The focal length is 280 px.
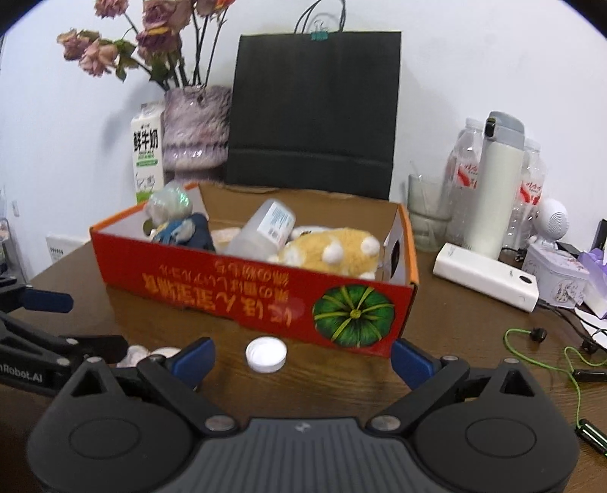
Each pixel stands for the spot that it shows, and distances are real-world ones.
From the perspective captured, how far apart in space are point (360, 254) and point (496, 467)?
22.3cm

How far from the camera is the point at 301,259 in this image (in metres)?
0.225

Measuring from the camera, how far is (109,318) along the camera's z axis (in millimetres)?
231

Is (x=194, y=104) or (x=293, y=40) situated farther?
(x=194, y=104)

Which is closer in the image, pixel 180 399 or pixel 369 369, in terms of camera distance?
pixel 180 399

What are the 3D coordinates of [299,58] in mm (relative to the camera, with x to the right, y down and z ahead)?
(-9, -318, 328)

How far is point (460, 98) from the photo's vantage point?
37.3cm

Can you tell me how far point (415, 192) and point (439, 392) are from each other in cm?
37.3

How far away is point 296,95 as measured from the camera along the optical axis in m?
0.354

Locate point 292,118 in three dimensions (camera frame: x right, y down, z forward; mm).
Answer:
(-19, -227, 370)

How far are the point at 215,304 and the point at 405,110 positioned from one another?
0.443 metres

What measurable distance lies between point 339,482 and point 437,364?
6.8 cm

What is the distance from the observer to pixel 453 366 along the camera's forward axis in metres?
0.081

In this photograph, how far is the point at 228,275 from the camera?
0.690ft

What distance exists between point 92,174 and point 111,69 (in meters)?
0.441

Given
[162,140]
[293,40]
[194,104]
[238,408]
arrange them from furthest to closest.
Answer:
[162,140]
[194,104]
[293,40]
[238,408]

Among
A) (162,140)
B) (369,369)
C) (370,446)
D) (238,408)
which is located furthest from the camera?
(162,140)

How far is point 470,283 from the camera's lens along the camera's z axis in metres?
0.311

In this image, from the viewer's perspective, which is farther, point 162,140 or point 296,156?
point 162,140

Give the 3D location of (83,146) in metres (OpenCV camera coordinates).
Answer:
(-0.662, -0.379, 0.583)

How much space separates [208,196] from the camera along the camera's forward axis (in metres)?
0.441

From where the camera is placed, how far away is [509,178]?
293 mm

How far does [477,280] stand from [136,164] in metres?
0.613
